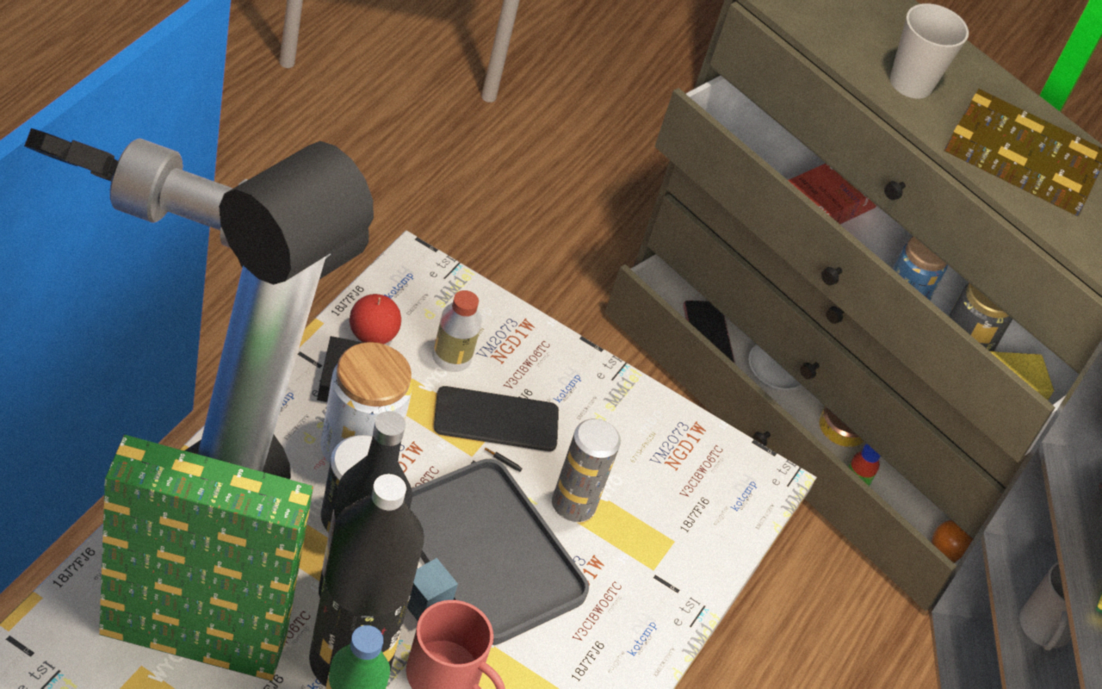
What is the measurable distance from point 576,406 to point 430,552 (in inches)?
11.39

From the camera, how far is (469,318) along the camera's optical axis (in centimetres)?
223.6

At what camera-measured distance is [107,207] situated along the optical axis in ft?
7.770

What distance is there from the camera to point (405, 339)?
7.587 ft

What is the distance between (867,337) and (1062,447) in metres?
0.369

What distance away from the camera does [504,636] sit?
205.3 centimetres

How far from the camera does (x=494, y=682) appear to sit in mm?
1956

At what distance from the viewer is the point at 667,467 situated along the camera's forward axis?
2.266 m

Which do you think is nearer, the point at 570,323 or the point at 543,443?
the point at 543,443

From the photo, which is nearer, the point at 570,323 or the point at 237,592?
the point at 237,592

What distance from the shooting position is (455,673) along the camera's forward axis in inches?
76.81

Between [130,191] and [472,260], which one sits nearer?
[130,191]

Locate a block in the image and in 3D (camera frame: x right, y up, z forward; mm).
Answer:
[430,587], at (-128, -259, 2031)

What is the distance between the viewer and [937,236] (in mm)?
2708

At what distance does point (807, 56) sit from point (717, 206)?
350 millimetres

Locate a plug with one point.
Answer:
[504,460]

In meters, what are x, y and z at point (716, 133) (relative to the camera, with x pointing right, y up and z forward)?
(0.247, 0.313, 2.838)

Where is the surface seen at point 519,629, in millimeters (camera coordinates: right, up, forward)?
(-34, -308, 2062)

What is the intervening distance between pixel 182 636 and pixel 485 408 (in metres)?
0.486
